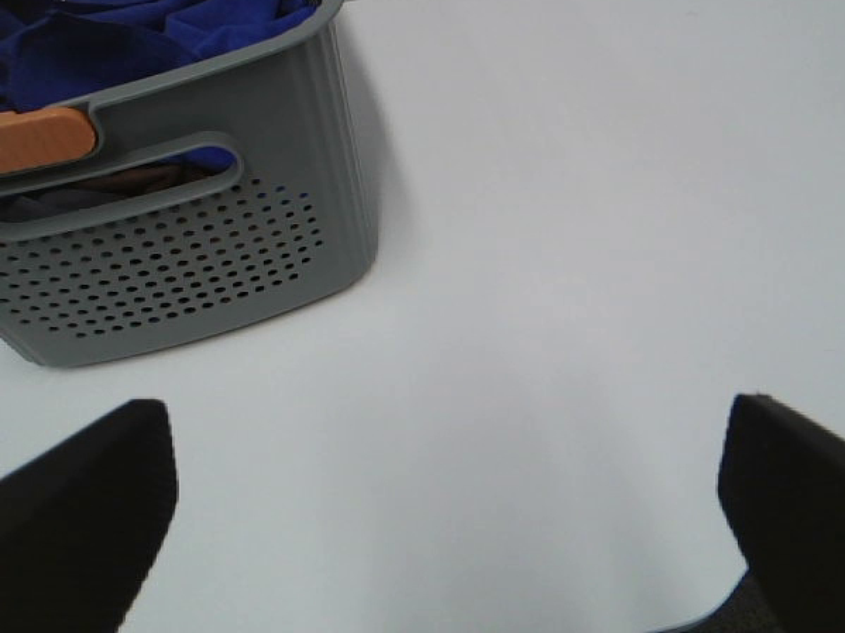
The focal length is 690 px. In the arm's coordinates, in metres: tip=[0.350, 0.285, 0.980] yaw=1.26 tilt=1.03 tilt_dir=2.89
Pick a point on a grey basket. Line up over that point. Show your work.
Grey basket: at (185, 258)
Going straight down, the gripper lands: below the image
Offset right in the image ≈ -0.154 m
Offset up in the image ≈ 0.185 m
Image right, in the arm's axes = (cos(yaw), sin(yaw)) = (cos(1.26), sin(1.26)) = (0.306, 0.952)
Image up, in the arm's axes = (-sin(yaw), cos(yaw)) = (-0.952, 0.306)
Move = offset right · image right + offset up · image up = -0.154 · (0.306, 0.952) + 0.185 · (-0.952, 0.306) = (-0.223, -0.090) m
New position = tip + move = (0.350, 0.285) + (-0.223, -0.090) = (0.127, 0.195) m
Distance to move = √((-0.223)² + (-0.090)²) = 0.240 m
Lined up before moving (within 0.02 m)? 0.240 ≥ 0.02, so no
